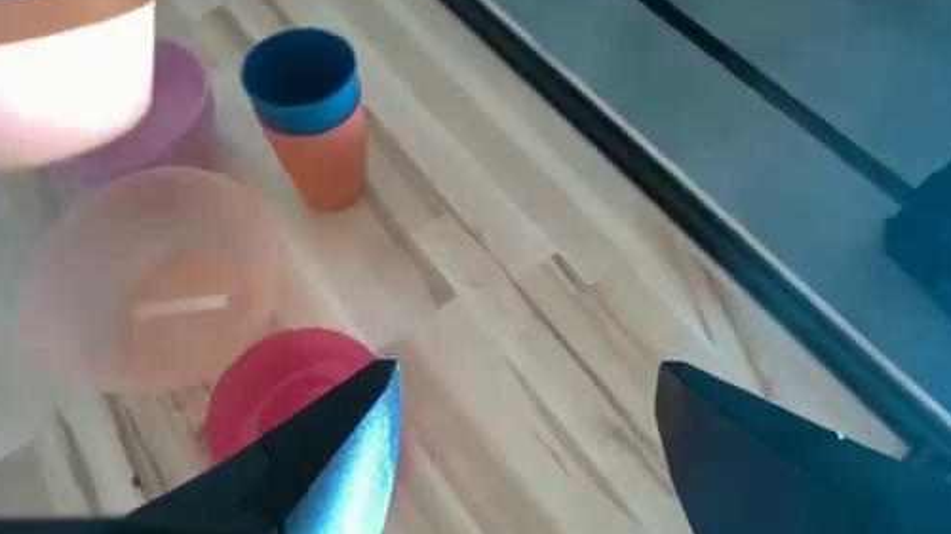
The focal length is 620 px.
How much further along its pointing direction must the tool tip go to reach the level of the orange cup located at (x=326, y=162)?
around 0.362 m
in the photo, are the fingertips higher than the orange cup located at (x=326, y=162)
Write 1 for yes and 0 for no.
0
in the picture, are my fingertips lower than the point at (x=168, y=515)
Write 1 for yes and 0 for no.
0
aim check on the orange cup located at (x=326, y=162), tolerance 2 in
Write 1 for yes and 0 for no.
0
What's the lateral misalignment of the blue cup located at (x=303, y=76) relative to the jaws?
left by 0.138 m
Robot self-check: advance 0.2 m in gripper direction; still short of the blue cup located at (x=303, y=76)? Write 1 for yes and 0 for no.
1
